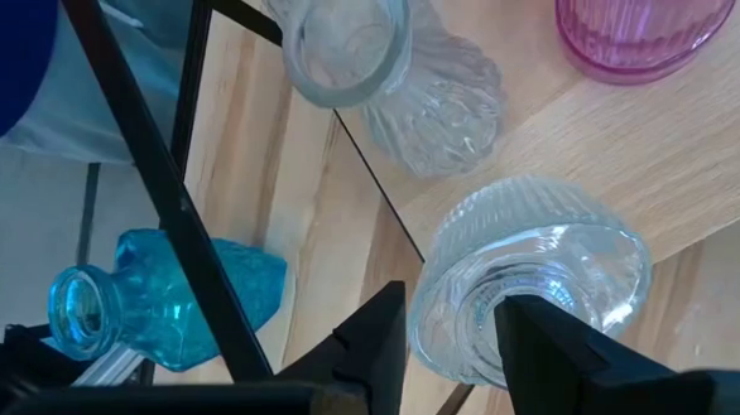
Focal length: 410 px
the pink vase at (632, 38) from fingertips, gripper axes:
8.0 centimeters right, 6.9 centimeters up, 8.8 centimeters forward
forward reach from fingertips to the blue vase at (131, 307):
8.6 centimeters
fingertip aim correction toward the blue vase at (131, 307):
15.5 centimeters left, 5.7 centimeters down
